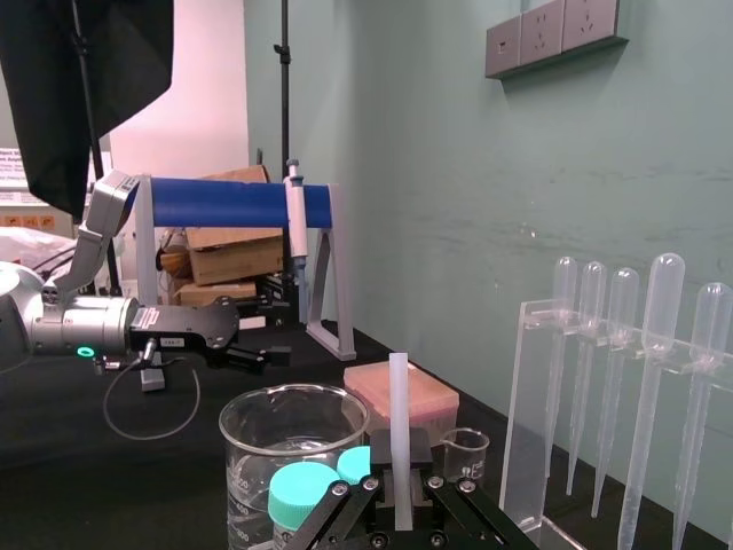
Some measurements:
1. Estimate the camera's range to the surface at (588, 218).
73.3 cm
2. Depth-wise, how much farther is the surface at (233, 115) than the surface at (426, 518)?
246.7 cm
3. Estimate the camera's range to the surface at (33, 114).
106.0 cm
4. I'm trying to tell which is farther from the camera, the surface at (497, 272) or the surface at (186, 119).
the surface at (186, 119)
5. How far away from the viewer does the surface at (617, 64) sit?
67.3 cm
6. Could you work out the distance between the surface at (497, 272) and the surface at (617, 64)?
41.3 cm
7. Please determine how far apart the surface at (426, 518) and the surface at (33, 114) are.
131.7 cm
